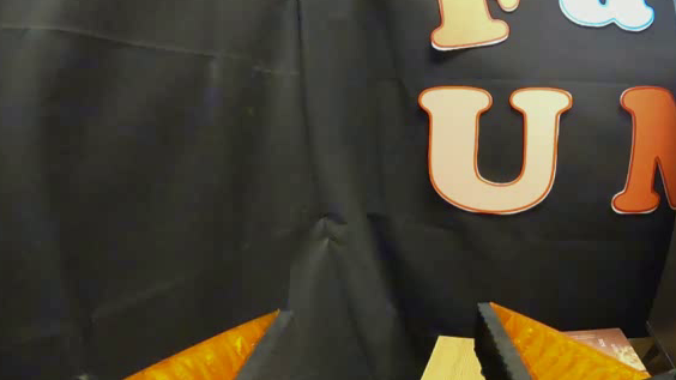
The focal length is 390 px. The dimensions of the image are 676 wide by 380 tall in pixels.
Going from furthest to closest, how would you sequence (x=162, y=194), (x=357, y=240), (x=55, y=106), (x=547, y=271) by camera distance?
(x=357, y=240) > (x=547, y=271) > (x=162, y=194) > (x=55, y=106)

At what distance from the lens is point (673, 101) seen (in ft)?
1.85

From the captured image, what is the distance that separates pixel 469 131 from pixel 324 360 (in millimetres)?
711

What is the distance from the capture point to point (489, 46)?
0.75 m

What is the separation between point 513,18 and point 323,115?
0.52 m

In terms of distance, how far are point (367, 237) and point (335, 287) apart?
16.3cm

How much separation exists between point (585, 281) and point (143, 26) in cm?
103.2

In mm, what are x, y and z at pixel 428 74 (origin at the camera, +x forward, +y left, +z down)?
(828, -207, -300)

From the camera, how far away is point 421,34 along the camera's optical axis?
0.81 m

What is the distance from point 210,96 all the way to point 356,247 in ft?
1.79

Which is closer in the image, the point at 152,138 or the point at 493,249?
the point at 152,138

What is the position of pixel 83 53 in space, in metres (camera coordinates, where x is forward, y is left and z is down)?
(0.363, 0.317, -0.170)

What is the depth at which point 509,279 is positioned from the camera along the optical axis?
835 millimetres

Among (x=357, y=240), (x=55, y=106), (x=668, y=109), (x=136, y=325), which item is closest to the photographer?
(x=55, y=106)

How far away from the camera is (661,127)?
0.59 meters

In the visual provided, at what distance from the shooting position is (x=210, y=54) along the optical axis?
582 mm

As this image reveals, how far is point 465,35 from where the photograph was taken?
30.17 inches

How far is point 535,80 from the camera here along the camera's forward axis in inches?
28.36

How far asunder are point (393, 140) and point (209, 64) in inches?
19.26

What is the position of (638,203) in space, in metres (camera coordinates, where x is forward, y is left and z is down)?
(0.649, -0.645, 0.059)

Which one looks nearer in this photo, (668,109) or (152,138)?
(152,138)

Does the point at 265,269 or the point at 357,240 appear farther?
the point at 357,240

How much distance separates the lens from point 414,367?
3.526ft
